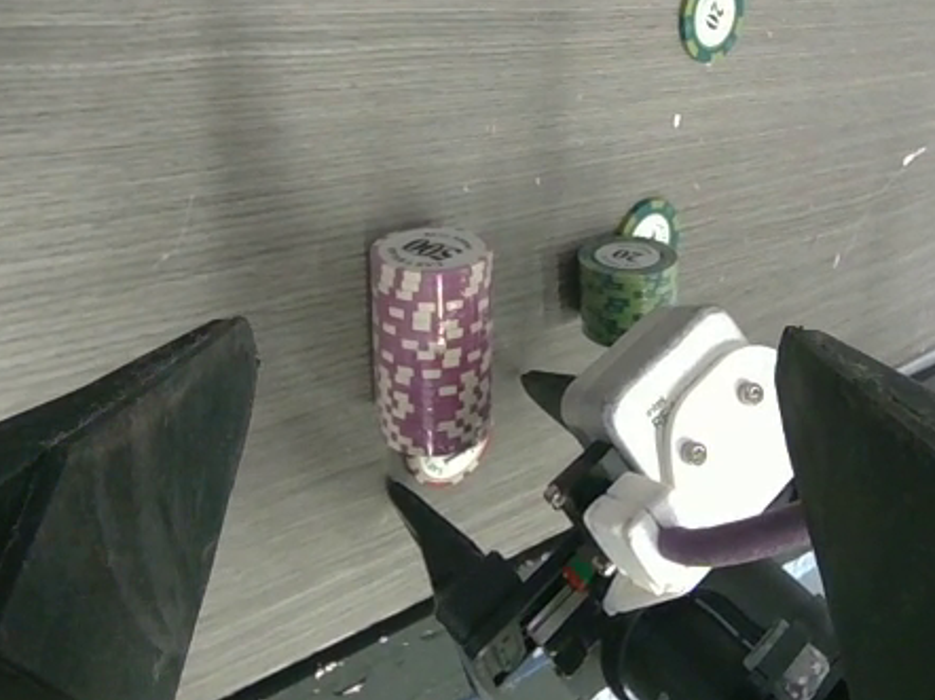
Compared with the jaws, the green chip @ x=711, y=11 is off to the right.
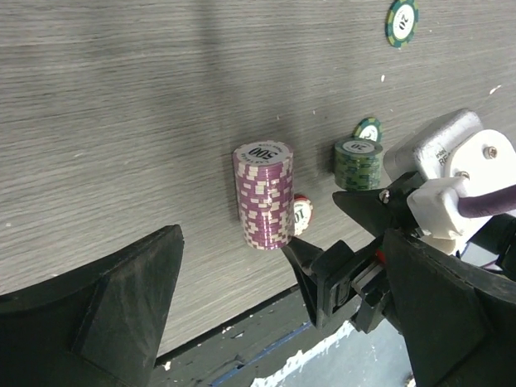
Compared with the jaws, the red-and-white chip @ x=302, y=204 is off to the right.
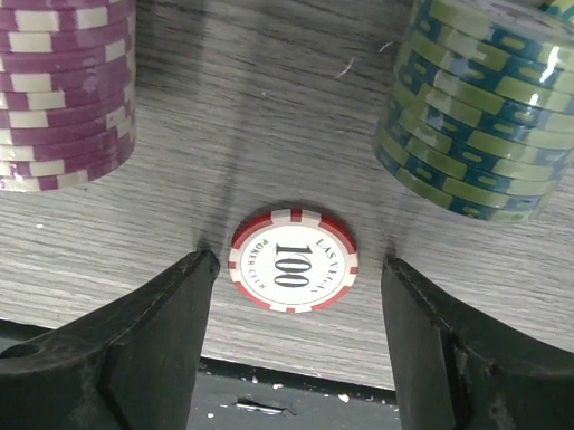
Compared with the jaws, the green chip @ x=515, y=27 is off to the right.
